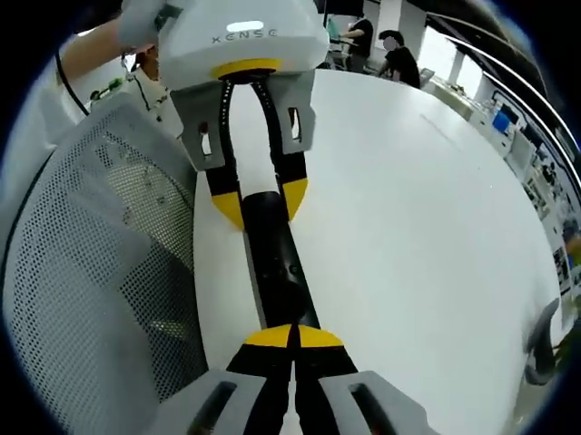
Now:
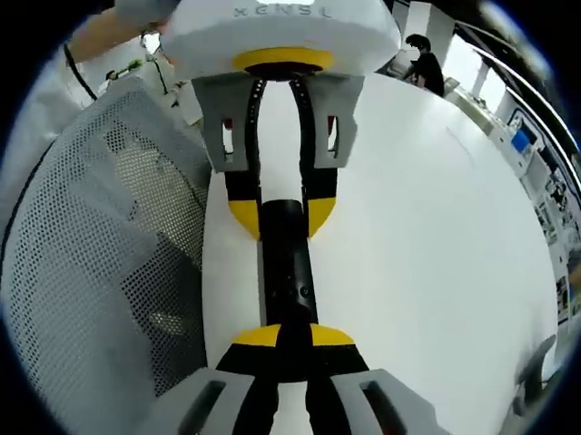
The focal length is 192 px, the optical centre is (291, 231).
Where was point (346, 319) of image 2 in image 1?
[338, 299]
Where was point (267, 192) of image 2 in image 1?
[246, 187]
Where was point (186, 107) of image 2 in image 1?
[168, 121]
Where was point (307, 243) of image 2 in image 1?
[288, 226]
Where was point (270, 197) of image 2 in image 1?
[250, 191]
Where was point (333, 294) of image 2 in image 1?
[322, 276]
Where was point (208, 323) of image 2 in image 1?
[202, 316]
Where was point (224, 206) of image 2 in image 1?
[208, 201]
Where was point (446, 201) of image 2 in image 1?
[426, 182]
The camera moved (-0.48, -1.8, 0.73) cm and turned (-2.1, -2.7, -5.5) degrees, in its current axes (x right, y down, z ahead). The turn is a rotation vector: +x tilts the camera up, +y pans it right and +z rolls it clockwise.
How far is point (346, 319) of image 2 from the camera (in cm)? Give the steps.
In image 1: (338, 299)
Lens distortion: too large to triangulate
Depth ≈ 13.9 cm
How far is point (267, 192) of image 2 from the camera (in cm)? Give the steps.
In image 1: (246, 187)
Lens distortion: small
Without the rotation = (246, 187) rotated by (2.1, 2.7, 5.5) degrees = (260, 176)
Parallax in y = 176 - 192 = -16 px
Pixels from centre = 176 - 231 = -55 px
Depth = (focal length * move down - pixels from centre * move ahead) / parallax = (192 * (-1.8) - (-55) * 0.73) / (-16) = (-345.6 - (-40.15)) / (-16) = -305.45 / (-16) = 19.1 cm
